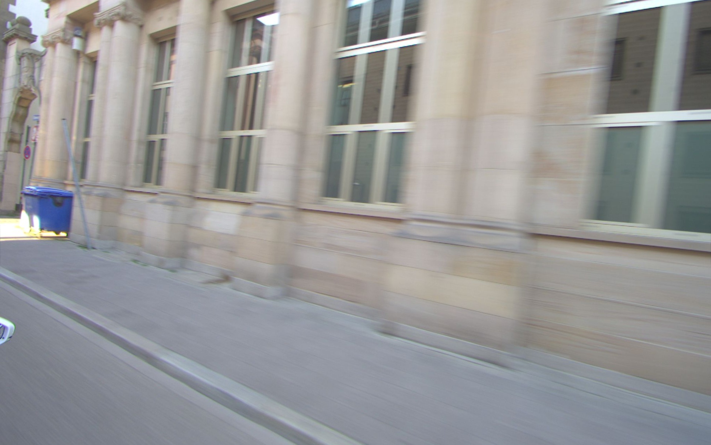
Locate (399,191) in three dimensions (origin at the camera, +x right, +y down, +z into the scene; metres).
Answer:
(0.65, -0.60, 5.58)

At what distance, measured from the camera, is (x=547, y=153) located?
173 inches

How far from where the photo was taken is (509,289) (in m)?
4.00

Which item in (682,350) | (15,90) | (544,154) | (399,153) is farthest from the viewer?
(15,90)

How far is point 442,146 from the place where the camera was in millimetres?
4560

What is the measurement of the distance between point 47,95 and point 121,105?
454cm

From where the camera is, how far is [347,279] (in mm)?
5600

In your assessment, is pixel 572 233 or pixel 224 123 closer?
pixel 572 233

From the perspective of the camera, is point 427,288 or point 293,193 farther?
point 293,193

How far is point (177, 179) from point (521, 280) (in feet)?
22.7

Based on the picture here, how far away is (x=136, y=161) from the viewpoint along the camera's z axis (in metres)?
9.51

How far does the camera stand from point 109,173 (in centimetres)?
935

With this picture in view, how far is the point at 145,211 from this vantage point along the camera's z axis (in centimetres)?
887

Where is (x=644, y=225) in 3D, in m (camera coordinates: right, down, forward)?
(3.25, -0.08, 4.13)

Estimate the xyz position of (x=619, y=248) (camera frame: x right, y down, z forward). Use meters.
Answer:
(2.82, 0.16, 3.93)

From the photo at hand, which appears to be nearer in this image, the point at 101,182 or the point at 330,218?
the point at 330,218

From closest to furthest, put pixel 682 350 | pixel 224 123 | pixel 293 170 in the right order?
pixel 682 350
pixel 293 170
pixel 224 123

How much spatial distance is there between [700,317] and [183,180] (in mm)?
8407

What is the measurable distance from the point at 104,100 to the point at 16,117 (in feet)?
28.1

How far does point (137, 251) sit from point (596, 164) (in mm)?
9337

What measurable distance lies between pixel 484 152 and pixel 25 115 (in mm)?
18539

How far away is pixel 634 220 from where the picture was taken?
13.6ft

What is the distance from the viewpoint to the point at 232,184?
25.4 ft
